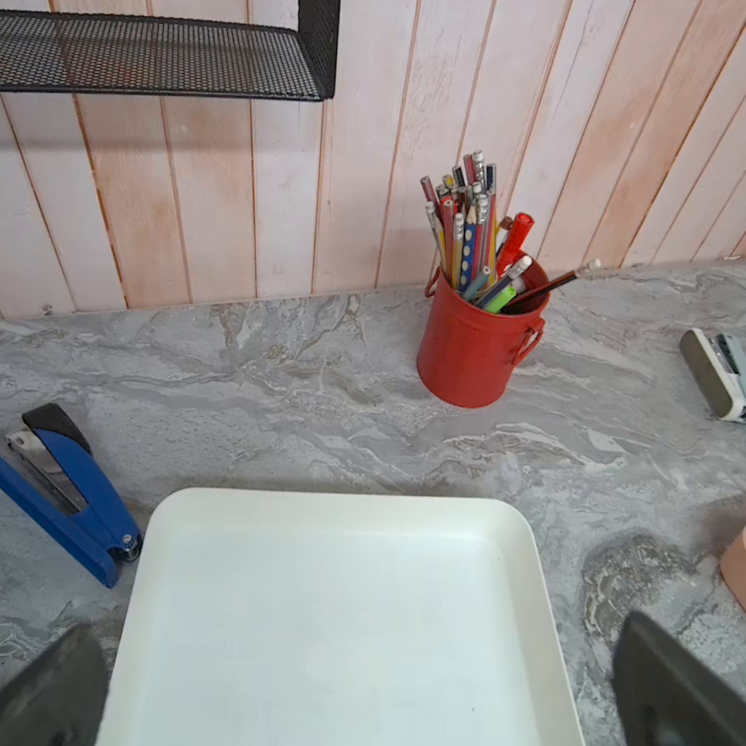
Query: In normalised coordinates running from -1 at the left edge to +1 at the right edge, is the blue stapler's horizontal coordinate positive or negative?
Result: Negative
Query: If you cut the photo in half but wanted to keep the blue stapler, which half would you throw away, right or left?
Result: Right
